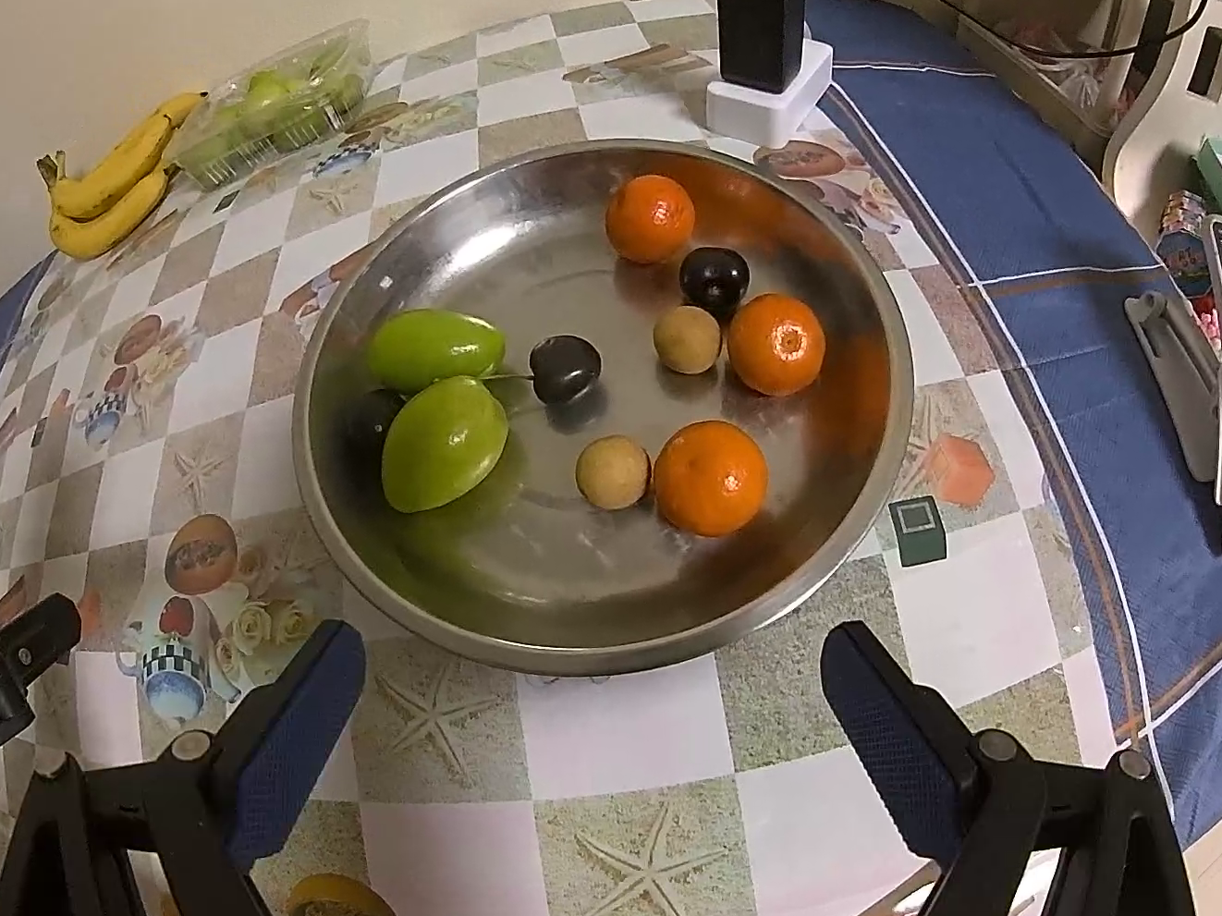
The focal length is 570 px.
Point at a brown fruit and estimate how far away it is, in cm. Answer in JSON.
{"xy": [686, 334], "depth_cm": 20.0}
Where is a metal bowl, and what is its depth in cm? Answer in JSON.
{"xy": [517, 576], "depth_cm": 19.4}
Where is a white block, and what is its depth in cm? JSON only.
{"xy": [742, 113], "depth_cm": 26.0}
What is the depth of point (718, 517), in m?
0.167
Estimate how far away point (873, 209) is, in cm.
24.1
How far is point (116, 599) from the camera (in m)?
0.216
